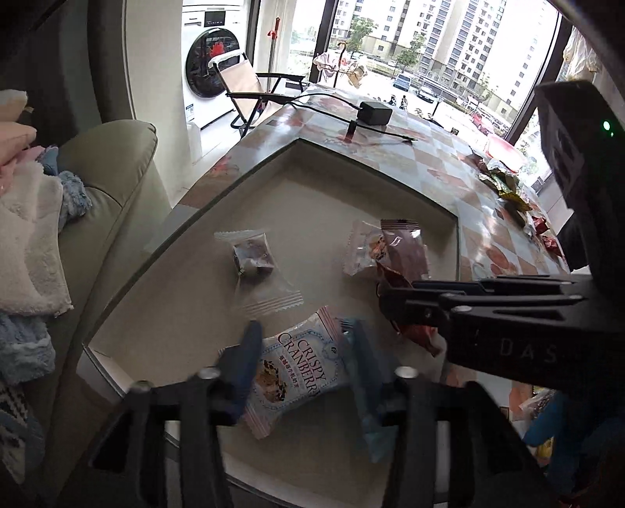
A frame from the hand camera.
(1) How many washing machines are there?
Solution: There is one washing machine.
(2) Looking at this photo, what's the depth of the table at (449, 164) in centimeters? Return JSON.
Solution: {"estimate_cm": 37.9}
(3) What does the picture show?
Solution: Black gripper jaws reach over a beige tray of wrapped snacks on a patterned table, with a sofa, a washing machine and a window around it.
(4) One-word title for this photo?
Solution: Snacks
